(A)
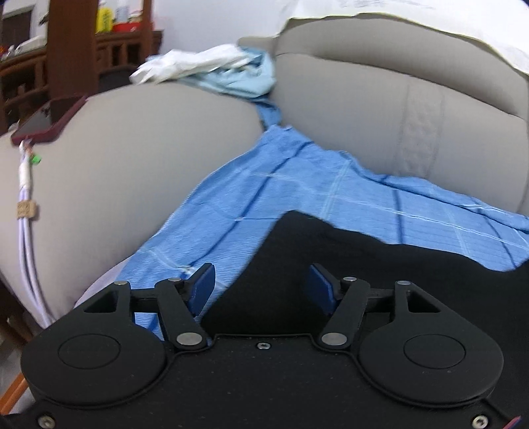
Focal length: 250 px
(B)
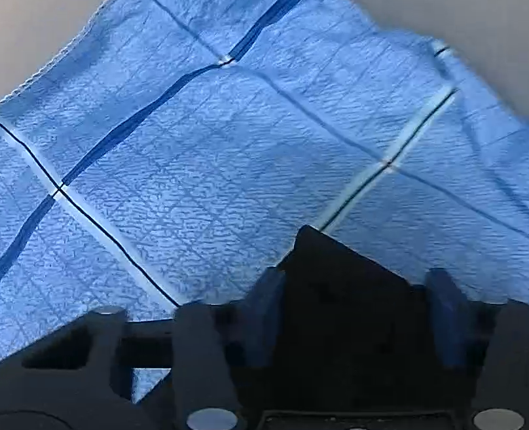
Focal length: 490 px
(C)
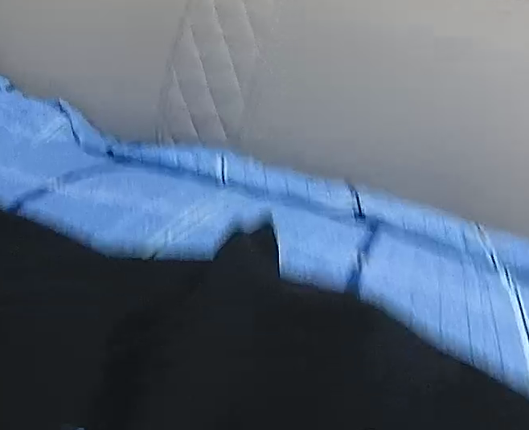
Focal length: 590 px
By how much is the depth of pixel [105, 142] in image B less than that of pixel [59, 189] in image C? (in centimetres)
18.5 centimeters
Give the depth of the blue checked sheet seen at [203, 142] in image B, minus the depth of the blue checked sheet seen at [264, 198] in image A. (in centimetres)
-13.9 centimeters
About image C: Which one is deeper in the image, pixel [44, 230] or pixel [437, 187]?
Pixel [437, 187]
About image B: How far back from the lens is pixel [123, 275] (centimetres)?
17.8 centimeters
